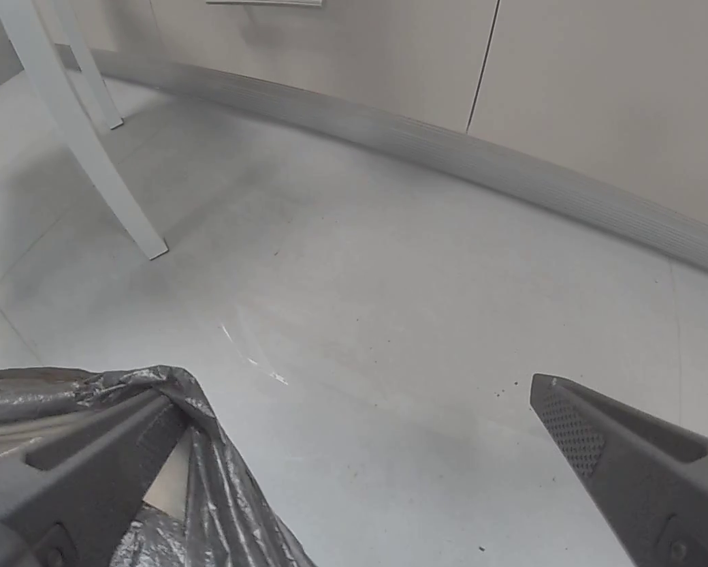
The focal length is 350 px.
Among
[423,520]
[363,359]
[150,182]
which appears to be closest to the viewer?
[423,520]

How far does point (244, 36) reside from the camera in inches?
13.19

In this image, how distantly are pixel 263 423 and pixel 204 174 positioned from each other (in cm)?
34.1

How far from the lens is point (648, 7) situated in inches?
6.11

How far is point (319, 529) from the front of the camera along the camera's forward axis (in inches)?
10.25

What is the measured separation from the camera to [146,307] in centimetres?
35.3

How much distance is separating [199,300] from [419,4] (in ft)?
1.17

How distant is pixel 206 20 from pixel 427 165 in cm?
34.9

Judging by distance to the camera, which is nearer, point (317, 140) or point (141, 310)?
point (141, 310)

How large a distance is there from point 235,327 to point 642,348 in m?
0.44

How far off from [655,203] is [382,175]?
0.33 m

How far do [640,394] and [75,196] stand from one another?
2.494ft

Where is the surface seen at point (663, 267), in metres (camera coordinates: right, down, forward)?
(0.414, -0.001, 0.384)

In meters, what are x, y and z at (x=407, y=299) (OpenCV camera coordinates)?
(0.055, 0.017, 0.367)

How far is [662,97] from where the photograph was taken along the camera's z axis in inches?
7.94

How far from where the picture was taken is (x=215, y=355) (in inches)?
13.07

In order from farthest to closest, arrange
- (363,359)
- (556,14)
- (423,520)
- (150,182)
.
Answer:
(150,182) → (363,359) → (423,520) → (556,14)

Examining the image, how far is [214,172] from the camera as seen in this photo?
46.1 centimetres

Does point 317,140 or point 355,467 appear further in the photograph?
point 317,140

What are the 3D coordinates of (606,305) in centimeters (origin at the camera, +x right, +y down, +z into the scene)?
(29.0, 3.7, 36.0)

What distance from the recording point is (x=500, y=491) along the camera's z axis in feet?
0.90

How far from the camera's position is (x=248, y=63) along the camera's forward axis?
14.56 inches

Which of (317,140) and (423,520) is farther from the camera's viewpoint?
(317,140)
